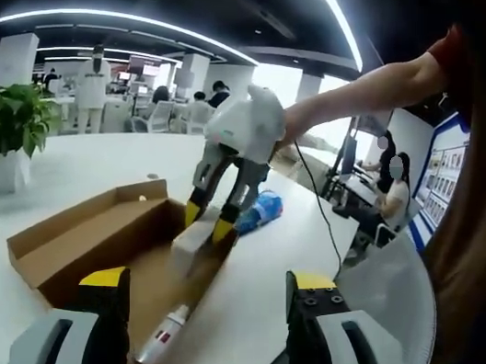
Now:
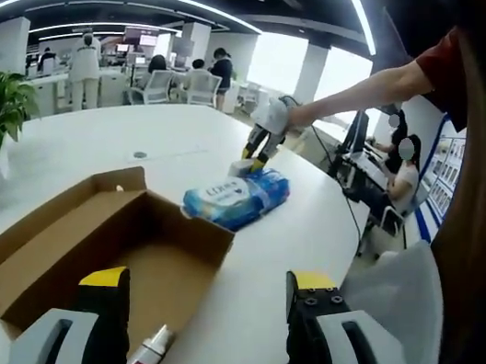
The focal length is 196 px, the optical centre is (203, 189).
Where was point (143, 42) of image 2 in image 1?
[145, 72]
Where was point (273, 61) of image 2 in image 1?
hidden
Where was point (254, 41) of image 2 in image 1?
[251, 73]
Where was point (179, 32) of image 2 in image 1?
[179, 63]
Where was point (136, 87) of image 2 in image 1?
[139, 116]
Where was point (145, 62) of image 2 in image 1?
[148, 92]
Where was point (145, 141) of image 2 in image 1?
[155, 164]
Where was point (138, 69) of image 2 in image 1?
[140, 98]
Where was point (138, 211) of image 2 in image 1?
[157, 217]
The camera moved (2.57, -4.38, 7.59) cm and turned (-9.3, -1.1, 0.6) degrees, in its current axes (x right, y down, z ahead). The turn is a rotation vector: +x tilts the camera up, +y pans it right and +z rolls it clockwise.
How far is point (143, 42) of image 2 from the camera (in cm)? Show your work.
Match in image 1: (145, 72)
Lens distortion: too large to triangulate
Depth by eye ≈ 246.8 cm
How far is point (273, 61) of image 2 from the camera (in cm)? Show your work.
Match in image 1: hidden, so can't triangulate
Depth by eye ≈ 442.4 cm
